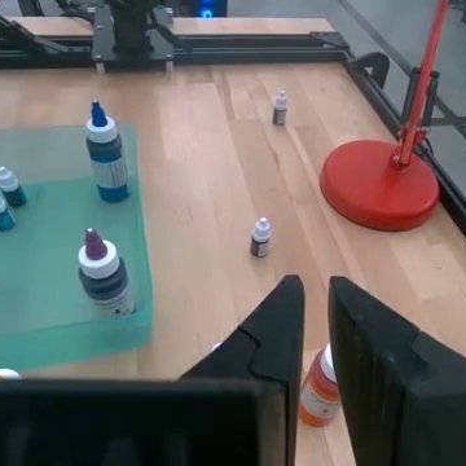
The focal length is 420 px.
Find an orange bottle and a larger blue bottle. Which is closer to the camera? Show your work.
Orange bottle: pixel (320, 388), depth ~ 30.2 cm
Larger blue bottle: pixel (104, 143), depth ~ 41.7 cm
Compare the depths: 30.2 < 41.7
Closer: orange bottle
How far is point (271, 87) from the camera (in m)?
0.69
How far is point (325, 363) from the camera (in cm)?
29.1
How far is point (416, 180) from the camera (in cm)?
52.0
